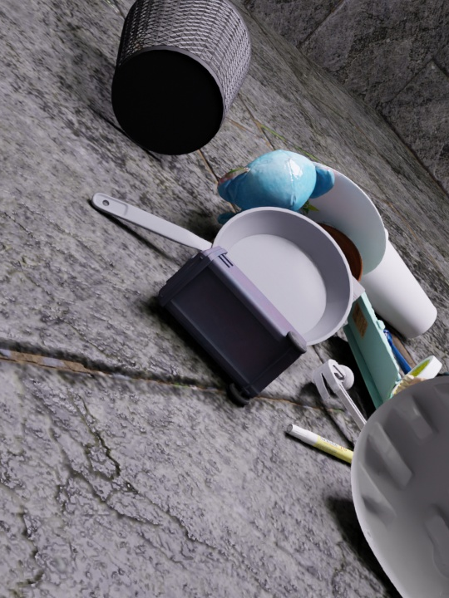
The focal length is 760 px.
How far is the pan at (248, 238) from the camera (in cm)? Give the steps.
Edges: (96, 194), (325, 340)
Real size across the line of sight: about 34.8 cm
Size in pixels = sqrt((325 - 96)^2 + (340 - 194)^2) = 272 px
Depth = focal length * real size / size in pixels = 760 * 34.8 / 272 = 97.2 cm
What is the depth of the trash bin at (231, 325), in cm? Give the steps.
Edges: (179, 269), (277, 377)
Real size across the line of sight: about 16.5 cm
Size in pixels = sqrt((277 - 179)^2 + (377 - 269)^2) = 146 px
Depth = focal length * real size / size in pixels = 760 * 16.5 / 146 = 85.9 cm
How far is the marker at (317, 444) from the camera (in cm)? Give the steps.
Edges: (286, 428), (352, 459)
Real size across the line of sight: about 8.6 cm
Size in pixels = sqrt((352 - 286)^2 + (459 - 428)^2) = 73 px
Depth = focal length * real size / size in pixels = 760 * 8.6 / 73 = 89.5 cm
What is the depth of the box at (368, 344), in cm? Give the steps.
Edges: (354, 302), (390, 396)
Real size across the line of sight: about 14.8 cm
Size in pixels = sqrt((390 - 354)^2 + (396 - 302)^2) = 101 px
Depth = focal length * real size / size in pixels = 760 * 14.8 / 101 = 111.4 cm
